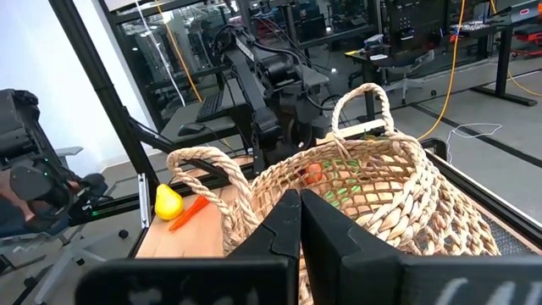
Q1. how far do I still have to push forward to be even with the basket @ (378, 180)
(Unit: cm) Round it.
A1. 32

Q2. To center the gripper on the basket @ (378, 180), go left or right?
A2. right

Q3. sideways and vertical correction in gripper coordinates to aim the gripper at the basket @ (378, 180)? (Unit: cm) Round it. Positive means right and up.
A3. 16, -15

